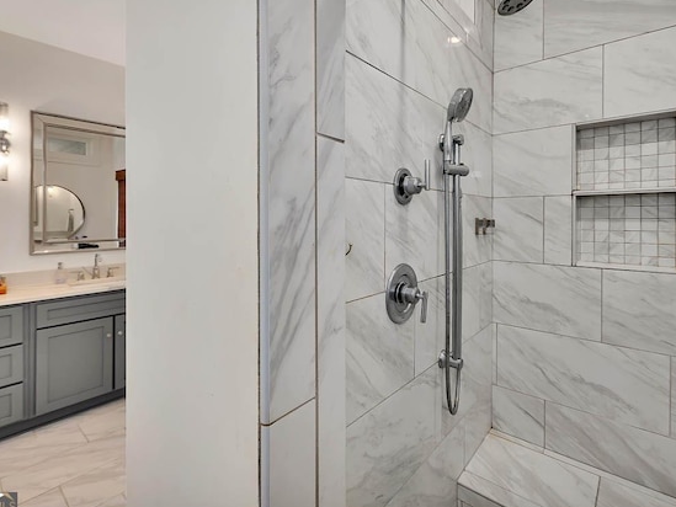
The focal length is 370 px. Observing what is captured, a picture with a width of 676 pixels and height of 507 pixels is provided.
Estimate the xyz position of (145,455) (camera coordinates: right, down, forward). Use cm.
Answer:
(-40, 43, 78)

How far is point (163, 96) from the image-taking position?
28.3 inches

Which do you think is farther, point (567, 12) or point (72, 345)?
point (72, 345)

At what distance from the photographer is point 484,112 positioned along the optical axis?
176cm

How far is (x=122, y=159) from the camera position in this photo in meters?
3.12

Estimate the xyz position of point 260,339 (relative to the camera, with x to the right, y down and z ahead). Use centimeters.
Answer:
(-12, 14, 59)

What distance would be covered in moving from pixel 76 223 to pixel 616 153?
11.4 feet

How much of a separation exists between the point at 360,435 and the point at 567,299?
125 centimetres

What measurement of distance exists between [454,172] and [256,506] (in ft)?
3.57

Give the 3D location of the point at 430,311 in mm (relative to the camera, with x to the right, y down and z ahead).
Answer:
(317, 201, 1286)

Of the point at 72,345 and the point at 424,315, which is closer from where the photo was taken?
the point at 424,315

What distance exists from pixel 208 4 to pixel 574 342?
1.84m

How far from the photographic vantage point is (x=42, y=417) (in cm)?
241

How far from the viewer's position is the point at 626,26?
153 centimetres

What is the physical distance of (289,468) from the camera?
62 centimetres

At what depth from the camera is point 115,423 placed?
8.14ft

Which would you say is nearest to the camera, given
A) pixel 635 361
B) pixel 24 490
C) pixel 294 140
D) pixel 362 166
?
pixel 294 140

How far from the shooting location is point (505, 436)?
186cm

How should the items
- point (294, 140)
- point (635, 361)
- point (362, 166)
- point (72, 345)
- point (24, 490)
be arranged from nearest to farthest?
point (294, 140) → point (362, 166) → point (635, 361) → point (24, 490) → point (72, 345)

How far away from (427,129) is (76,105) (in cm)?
294

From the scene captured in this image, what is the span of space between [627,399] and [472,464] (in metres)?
0.69

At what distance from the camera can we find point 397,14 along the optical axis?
1.10 m

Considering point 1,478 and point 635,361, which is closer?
point 635,361
